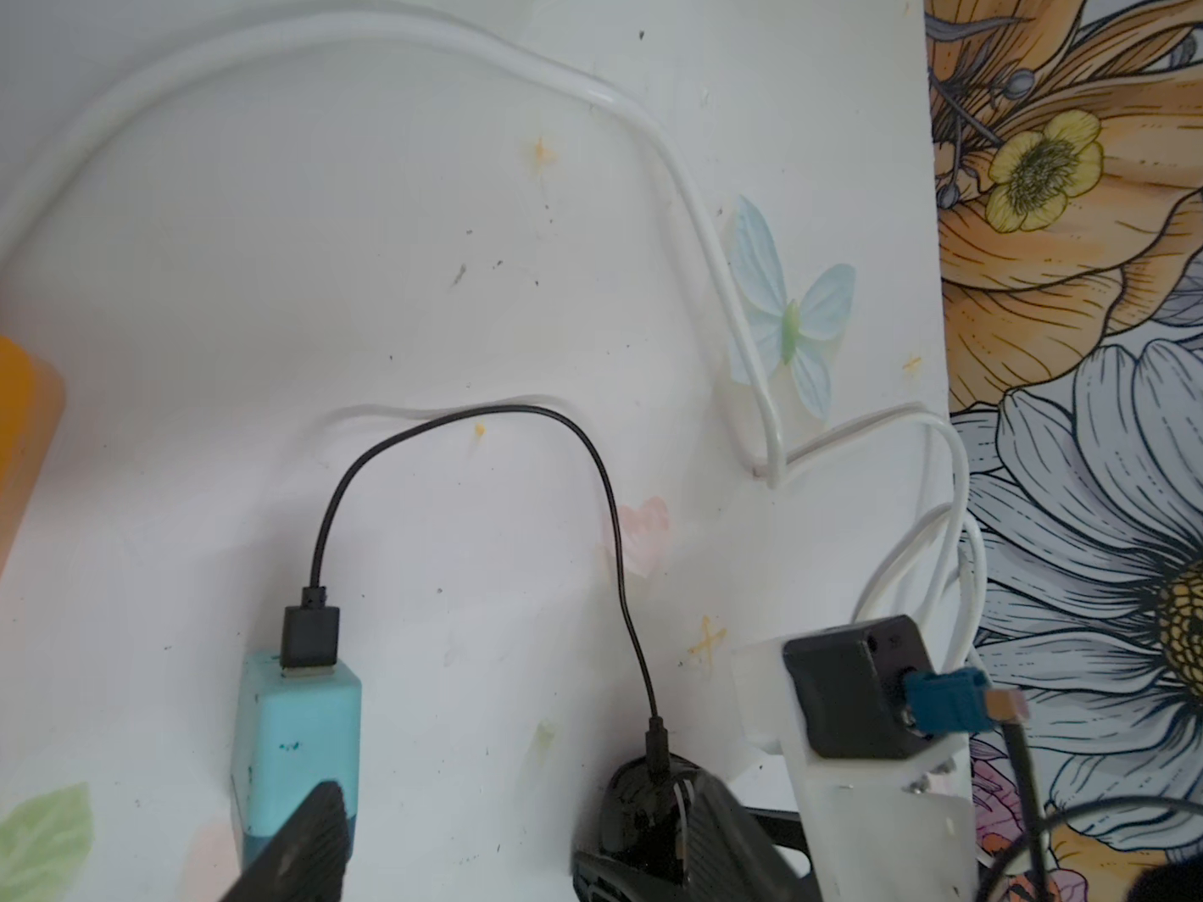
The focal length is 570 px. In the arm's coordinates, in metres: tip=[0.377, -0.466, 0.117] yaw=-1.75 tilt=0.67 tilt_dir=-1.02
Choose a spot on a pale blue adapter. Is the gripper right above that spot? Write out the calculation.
Pale blue adapter: at (301, 731)
Where the gripper would land: (359, 646)
Offset right in the picture: about -0.024 m
Offset up in the picture: about -0.006 m
Picture right, in the arm's axes = (cos(yaw), sin(yaw)) = (cos(-1.75), sin(-1.75)) = (-0.178, -0.984)
Picture up, in the arm's axes = (-sin(yaw), cos(yaw)) = (0.984, -0.178)
Move = offset right * picture right + offset up * picture up = -0.024 * (-0.178, -0.984) + (-0.006) * (0.984, -0.178) = (-0.002, 0.025) m
Target = tip + move = (0.377, -0.466) + (-0.002, 0.025) = (0.375, -0.441) m
Distance to move = sqrt((-0.002)^2 + 0.025^2) = 0.025 m
Lined up (within 0.02 m)? 0.025 >= 0.02, so no
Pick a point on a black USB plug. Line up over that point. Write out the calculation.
Black USB plug: at (311, 634)
Where the gripper would land: (359, 646)
Offset right in the picture: about -0.020 m
Offset up in the picture: about 0.013 m
Picture right, in the arm's axes = (cos(yaw), sin(yaw)) = (cos(-1.75), sin(-1.75)) = (-0.178, -0.984)
Picture up, in the arm's axes = (-sin(yaw), cos(yaw)) = (0.984, -0.178)
Move = offset right * picture right + offset up * picture up = -0.020 * (-0.178, -0.984) + 0.013 * (0.984, -0.178) = (0.016, 0.017) m
Target = tip + move = (0.377, -0.466) + (0.016, 0.017) = (0.393, -0.449) m
Distance to move = sqrt(0.016^2 + 0.017^2) = 0.023 m
Lined up before moving (within 0.02 m)? 0.023 >= 0.02, so no
